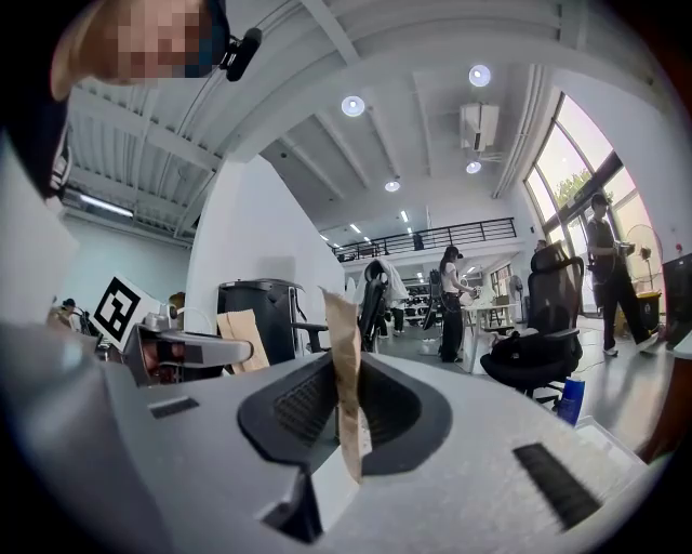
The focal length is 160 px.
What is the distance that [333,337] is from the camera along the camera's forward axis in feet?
0.298

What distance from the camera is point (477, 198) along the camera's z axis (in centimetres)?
444.7

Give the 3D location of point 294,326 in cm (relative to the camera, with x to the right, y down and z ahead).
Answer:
(-33.4, 33.6, 96.3)

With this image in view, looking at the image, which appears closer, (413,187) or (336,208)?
(413,187)

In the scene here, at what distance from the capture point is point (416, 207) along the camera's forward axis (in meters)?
5.756

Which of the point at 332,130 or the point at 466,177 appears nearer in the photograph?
the point at 332,130

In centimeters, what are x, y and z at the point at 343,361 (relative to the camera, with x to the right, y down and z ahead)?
(-0.3, 5.2, 8.7)

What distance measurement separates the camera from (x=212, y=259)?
3.723ft

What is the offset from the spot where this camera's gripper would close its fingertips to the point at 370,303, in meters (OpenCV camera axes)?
(0.142, 0.134, 0.861)

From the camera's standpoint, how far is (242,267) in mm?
2054

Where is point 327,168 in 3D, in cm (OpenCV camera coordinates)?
(-74.5, -371.0, 518.8)

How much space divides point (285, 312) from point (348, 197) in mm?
6539

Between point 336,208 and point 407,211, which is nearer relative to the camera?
point 407,211

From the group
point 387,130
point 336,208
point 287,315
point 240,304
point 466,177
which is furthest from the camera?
point 336,208

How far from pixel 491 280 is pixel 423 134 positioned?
591.7 cm

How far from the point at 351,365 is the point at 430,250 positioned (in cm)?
571.5

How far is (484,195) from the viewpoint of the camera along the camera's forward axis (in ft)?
14.083

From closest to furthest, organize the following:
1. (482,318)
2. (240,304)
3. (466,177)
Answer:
1. (240,304)
2. (482,318)
3. (466,177)

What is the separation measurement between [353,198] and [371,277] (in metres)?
6.479

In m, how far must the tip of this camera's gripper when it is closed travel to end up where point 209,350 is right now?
0.132

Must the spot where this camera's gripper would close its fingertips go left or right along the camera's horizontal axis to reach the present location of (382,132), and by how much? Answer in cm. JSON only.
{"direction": "right", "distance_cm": 103.0}

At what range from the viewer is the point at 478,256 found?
4.372 metres

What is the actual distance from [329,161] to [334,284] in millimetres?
4217

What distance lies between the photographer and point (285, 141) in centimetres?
410.8

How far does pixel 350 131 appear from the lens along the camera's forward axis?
411.2 centimetres

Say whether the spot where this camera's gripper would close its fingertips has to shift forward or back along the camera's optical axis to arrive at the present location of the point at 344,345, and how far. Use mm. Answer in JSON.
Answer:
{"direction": "back", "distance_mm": 18}

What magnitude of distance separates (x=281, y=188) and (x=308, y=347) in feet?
10.776
